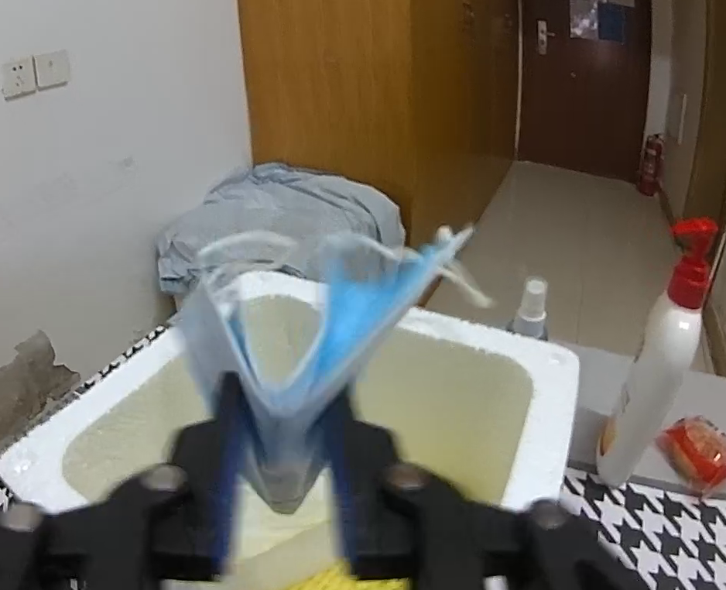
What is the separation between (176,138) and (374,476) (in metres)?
1.36

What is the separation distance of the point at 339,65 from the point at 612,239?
1.89 meters

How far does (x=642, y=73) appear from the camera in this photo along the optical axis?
9.217 feet

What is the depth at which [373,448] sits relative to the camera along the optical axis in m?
0.09

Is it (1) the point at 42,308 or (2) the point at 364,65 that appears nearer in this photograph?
(1) the point at 42,308

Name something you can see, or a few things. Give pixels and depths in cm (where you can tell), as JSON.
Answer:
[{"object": "foam box", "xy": [544, 436], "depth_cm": 16.0}, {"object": "blurred blue mask", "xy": [285, 431]}]

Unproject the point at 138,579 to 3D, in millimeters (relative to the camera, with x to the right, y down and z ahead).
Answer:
(-28, 39, 50)

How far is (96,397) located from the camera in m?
0.17

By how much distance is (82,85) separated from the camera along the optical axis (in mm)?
908

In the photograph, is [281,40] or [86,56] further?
[281,40]

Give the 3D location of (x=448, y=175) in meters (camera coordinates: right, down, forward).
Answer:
(0.337, -0.451, 1.765)

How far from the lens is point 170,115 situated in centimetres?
119.9

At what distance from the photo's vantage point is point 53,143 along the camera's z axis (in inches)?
34.90

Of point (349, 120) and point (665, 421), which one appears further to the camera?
point (349, 120)

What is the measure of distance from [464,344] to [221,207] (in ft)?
4.20

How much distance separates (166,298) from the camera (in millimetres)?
1371

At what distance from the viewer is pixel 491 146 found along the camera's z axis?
8.350 feet

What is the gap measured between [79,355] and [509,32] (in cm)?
305.6
